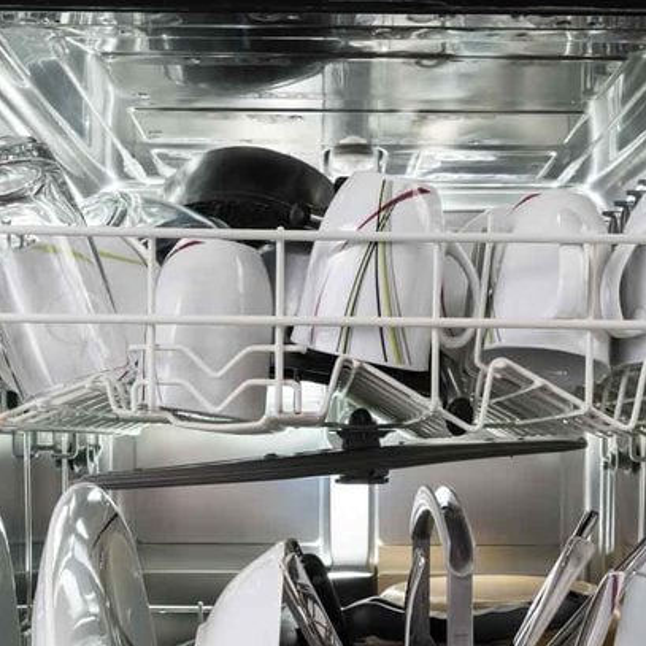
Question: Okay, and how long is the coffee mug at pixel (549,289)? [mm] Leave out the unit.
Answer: 103

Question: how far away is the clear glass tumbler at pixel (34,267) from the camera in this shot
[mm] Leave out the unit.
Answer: 840

